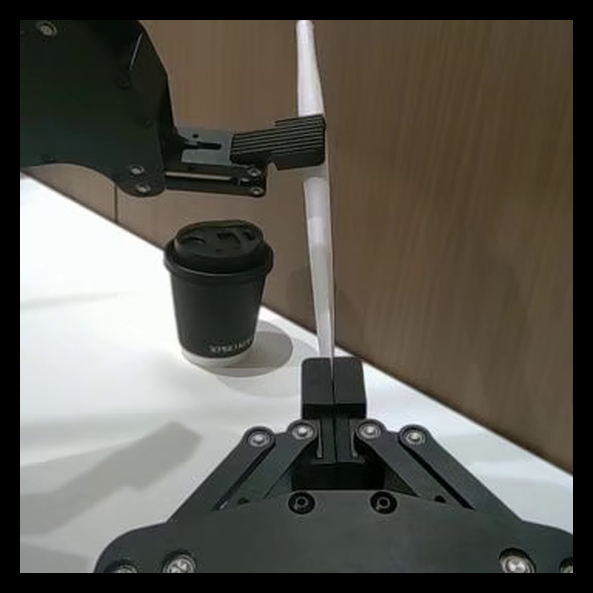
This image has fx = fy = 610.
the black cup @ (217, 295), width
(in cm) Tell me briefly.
The estimated width of the black cup @ (217, 295) is 7.3 centimeters.

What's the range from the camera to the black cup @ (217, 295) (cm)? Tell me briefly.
Looking through the camera, the black cup @ (217, 295) is about 46.6 centimeters away.

